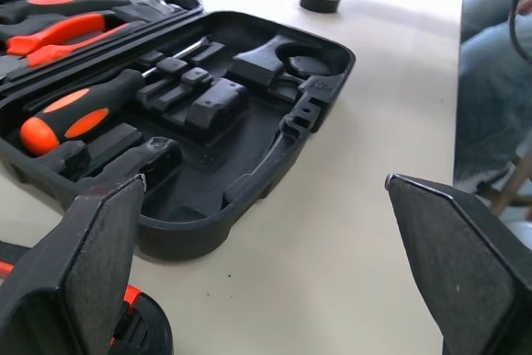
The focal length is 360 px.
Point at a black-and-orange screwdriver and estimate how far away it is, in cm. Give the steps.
Position in the image: (82, 111)
Edge pixels: (81, 89), (99, 125)
Apparent size = √((99 − 81)² + (125 − 89)²) = 40 px
Actual size ≈ 2.3 cm
Depth = focal length × actual size / apparent size = 360 × 2.3 / 40 = 20.7 cm
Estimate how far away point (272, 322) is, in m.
0.146
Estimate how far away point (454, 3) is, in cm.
58.7
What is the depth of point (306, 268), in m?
0.168
